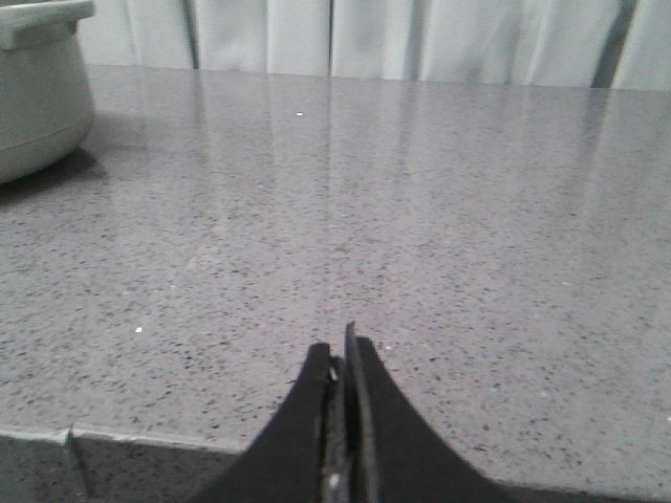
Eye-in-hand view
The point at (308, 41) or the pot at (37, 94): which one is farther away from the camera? point at (308, 41)
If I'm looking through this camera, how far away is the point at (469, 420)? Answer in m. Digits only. 0.197
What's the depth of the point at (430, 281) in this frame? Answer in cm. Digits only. 28.0
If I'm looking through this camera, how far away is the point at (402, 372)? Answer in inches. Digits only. 8.6
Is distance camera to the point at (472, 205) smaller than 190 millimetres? no
